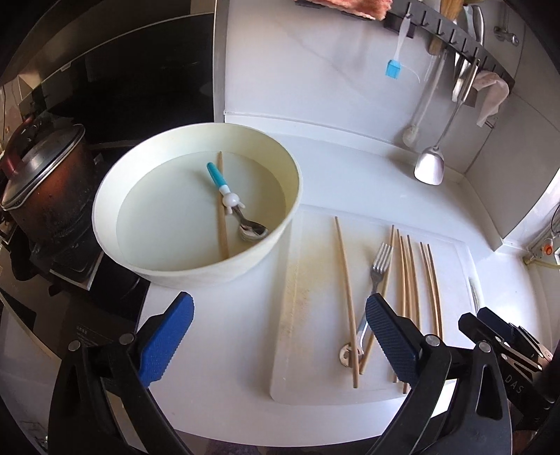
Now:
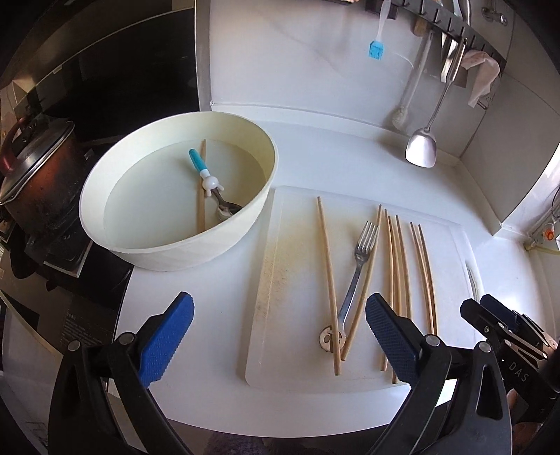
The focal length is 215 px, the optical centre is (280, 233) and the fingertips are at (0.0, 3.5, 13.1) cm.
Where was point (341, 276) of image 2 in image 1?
[359, 295]
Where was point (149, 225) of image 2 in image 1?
[167, 242]
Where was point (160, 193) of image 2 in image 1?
[177, 207]
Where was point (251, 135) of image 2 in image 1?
[271, 152]
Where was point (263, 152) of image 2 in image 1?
[284, 170]
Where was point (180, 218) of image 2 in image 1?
[201, 236]
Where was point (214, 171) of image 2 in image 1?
[233, 186]
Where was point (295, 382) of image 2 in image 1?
[317, 396]
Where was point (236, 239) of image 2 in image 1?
[259, 259]
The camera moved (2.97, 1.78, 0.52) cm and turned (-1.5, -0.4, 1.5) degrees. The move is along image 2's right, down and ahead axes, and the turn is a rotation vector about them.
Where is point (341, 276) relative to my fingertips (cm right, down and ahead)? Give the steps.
In image 1: (359, 295)
Lens distortion: too large to triangulate
Estimated depth ≈ 24.5 cm
Right of the camera ≈ 7.2 cm
Down from the camera ≈ 5.0 cm
From the fingertips = (right, down, depth) - fingertips = (7.2, 5.0, 24.5) - (0.0, 3.5, 13.1) = (7.2, 1.5, 11.4) cm
Would closing now pinch that exact spot? no
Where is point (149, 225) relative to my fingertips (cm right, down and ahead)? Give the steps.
In image 1: (167, 242)
Lens distortion: too large to triangulate
Estimated depth ≈ 24.1 cm
Right of the camera ≈ -17.0 cm
Down from the camera ≈ -1.0 cm
From the fingertips = (right, down, depth) - fingertips = (-17.0, -1.0, 24.1) - (0.0, 3.5, 13.1) = (-17.0, -4.5, 11.0) cm
Would closing now pinch that exact spot? no
